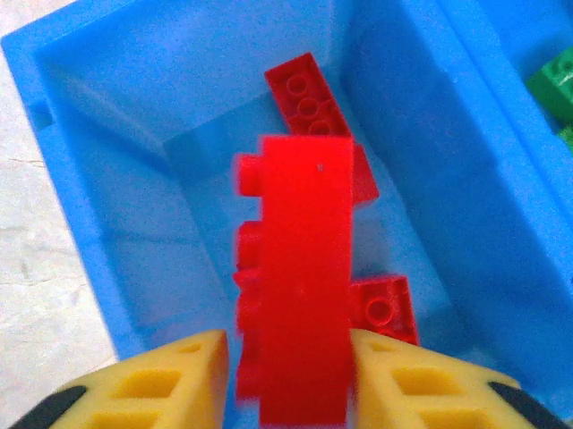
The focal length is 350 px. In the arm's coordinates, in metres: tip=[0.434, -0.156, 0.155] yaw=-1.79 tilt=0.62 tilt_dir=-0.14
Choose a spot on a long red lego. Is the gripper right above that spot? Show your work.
Long red lego: at (300, 269)
Going straight down, the gripper lands at: (284, 348)
Gap right in the picture ≈ 0.005 m
Gap up in the picture ≈ 0.020 m
Picture right, in the arm's axes = (cos(yaw), sin(yaw)) = (cos(-1.79), sin(-1.79)) = (-0.217, -0.976)
Picture up, in the arm's axes = (-sin(yaw), cos(yaw)) = (0.976, -0.217)
Move = gap right * picture right + gap up * picture up = 0.005 * (-0.217, -0.976) + 0.020 * (0.976, -0.217) = (0.018, -0.009) m
New position = tip + move = (0.434, -0.156) + (0.018, -0.009) = (0.452, -0.165) m
Distance to move = sqrt(0.018^2 + (-0.009)^2) = 0.02012 m
Lined up (within 0.02 m)? 0.02012 >= 0.02, so no
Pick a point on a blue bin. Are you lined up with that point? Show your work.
Blue bin: at (89, 223)
Going straight down, the gripper lands at: (284, 348)
Gap right in the picture ≈ -0.070 m
Gap up in the picture ≈ 0.037 m
Picture right, in the arm's axes = (cos(yaw), sin(yaw)) = (cos(-1.79), sin(-1.79)) = (-0.217, -0.976)
Picture up, in the arm's axes = (-sin(yaw), cos(yaw)) = (0.976, -0.217)
Move = gap right * picture right + gap up * picture up = -0.070 * (-0.217, -0.976) + 0.037 * (0.976, -0.217) = (0.051, 0.060) m
New position = tip + move = (0.434, -0.156) + (0.051, 0.060) = (0.485, -0.096) m
Distance to move = sqrt(0.051^2 + 0.060^2) = 0.079 m
Lined up (within 0.02 m)? 0.079 >= 0.02, so no
